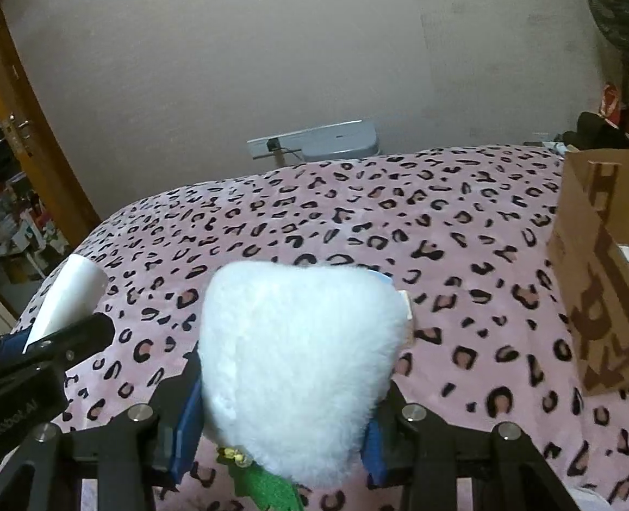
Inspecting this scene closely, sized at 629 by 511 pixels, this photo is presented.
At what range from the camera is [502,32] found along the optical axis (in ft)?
3.043

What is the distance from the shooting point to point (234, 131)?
137.7 cm

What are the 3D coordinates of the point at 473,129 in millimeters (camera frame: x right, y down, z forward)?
(678, -519, 1220)

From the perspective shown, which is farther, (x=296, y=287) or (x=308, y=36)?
(x=308, y=36)

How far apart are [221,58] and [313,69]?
0.379 metres

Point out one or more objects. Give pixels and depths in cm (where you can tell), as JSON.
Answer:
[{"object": "white plush toy", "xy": [298, 340], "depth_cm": 8.5}, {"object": "fan", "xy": [624, 13]}, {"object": "open door", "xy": [5, 100]}, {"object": "bottle", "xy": [70, 289], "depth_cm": 13.3}]

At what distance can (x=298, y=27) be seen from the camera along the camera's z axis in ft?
3.469

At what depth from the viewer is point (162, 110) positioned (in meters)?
1.329

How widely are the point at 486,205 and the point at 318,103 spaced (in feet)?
3.116

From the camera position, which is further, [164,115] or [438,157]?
[164,115]

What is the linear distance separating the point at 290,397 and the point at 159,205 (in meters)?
0.850

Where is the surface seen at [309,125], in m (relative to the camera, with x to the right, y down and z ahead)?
(-0.011, -0.541, 1.324)

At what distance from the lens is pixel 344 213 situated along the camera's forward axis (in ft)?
1.907

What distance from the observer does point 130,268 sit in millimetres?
574

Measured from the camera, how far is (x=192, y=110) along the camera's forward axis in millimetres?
1322

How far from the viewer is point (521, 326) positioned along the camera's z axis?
32.7 cm

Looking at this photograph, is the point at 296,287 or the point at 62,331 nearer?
the point at 296,287

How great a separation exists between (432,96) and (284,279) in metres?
1.332
